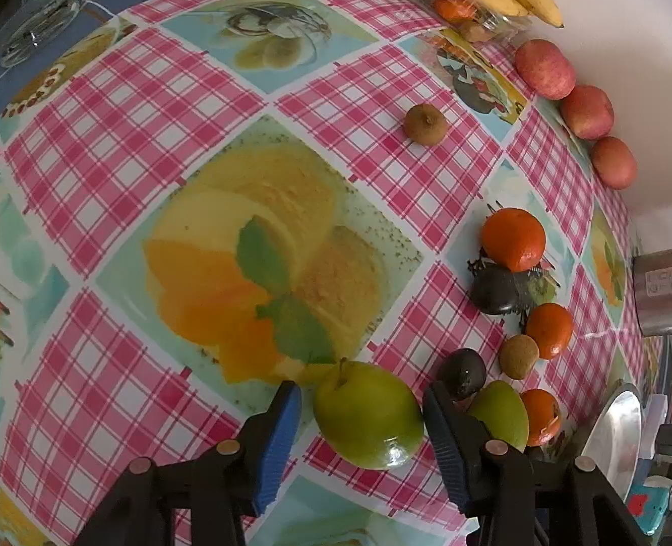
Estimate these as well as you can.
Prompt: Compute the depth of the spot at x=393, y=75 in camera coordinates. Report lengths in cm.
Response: 18.1 cm

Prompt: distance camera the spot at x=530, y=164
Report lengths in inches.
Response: 8.4 in

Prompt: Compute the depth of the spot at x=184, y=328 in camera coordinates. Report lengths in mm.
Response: 113 mm

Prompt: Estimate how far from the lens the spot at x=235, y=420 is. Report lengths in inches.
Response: 4.4 in

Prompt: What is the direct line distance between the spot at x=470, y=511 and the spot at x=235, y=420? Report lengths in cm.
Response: 9.4 cm

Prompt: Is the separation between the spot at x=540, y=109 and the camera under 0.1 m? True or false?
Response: false

